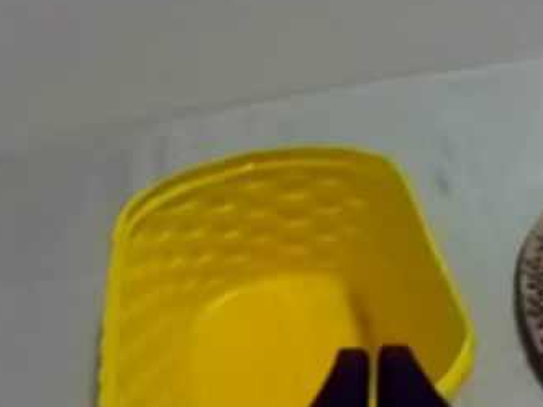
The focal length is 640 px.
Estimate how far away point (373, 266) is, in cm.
46.0
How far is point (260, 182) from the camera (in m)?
0.446
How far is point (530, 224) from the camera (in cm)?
52.6
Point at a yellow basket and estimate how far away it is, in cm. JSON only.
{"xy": [278, 265], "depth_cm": 49.1}
